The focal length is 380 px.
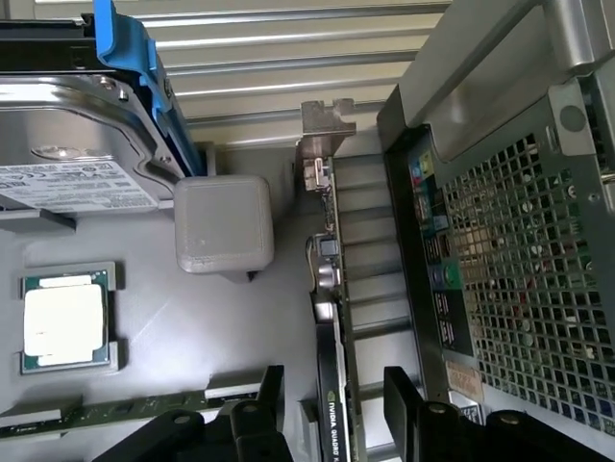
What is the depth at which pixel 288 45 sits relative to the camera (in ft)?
0.929

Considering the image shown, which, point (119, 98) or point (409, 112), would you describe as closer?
point (119, 98)

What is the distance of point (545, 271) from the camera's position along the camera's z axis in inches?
5.80

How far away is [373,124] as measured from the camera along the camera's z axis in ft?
0.914

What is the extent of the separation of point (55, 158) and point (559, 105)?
0.588ft

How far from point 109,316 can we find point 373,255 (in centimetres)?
17.5

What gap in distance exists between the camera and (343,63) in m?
0.286

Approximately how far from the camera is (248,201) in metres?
0.112

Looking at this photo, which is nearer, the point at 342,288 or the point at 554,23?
the point at 554,23

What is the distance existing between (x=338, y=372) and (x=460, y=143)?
130 mm

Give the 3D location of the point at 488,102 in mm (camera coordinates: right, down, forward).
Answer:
(85, -62, 175)

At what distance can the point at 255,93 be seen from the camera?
0.274 metres

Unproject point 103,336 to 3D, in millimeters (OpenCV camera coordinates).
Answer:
(-119, 59, 219)

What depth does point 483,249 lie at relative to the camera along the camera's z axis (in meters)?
0.187

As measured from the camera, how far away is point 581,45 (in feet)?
0.383

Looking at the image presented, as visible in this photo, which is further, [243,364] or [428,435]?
[243,364]

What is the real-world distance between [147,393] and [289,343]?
91 mm
